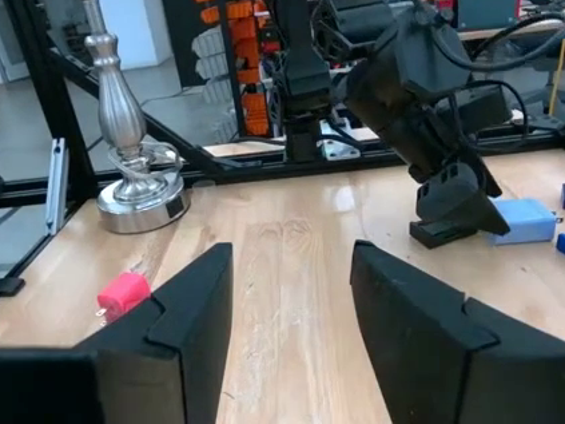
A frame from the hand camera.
[request] For alignment with the small light-blue charger block, what lateral step should the arm take?
[reply] Approximately 10.1in right.
[request] What is the forward (approach-axis) distance from the jaw tips to the small light-blue charger block?
[reply] It's 10.8in.
